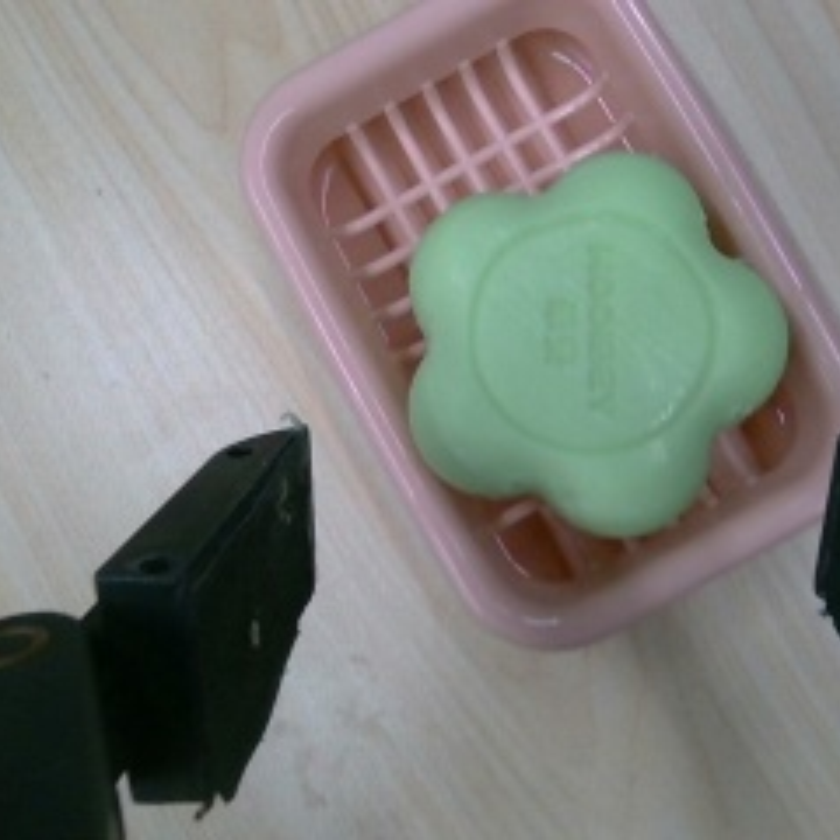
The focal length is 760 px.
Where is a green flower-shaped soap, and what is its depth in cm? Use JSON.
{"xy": [596, 344], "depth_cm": 11.9}
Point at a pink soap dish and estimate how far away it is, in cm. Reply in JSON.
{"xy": [330, 120], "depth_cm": 14.7}
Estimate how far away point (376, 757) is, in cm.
17.1
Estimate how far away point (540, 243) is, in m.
0.123
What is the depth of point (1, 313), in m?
0.179
